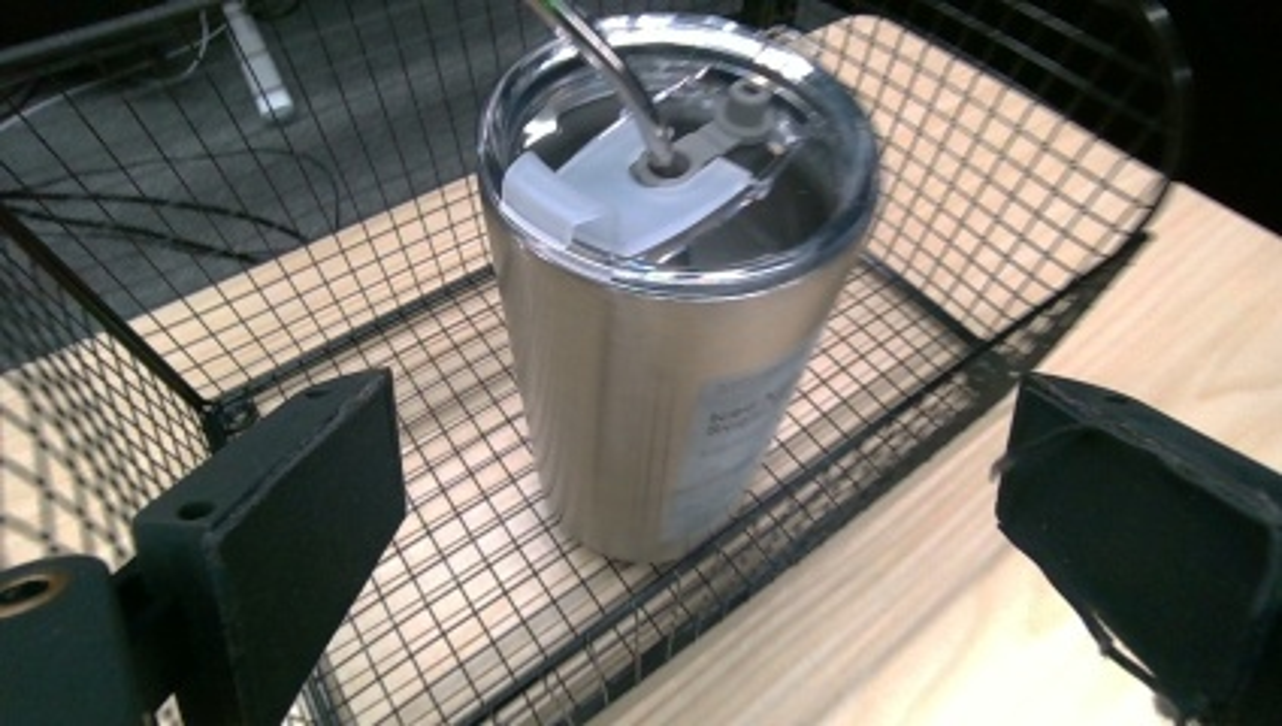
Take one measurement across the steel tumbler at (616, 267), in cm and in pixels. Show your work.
Actual span ≈ 8.0 cm
Endpoints: (484, 215), (813, 346)
Span in the image = √((813 - 484)² + (346 - 215)²) = 354 px
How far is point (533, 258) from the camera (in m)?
0.132
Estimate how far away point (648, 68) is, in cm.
17.2
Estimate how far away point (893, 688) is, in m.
0.237
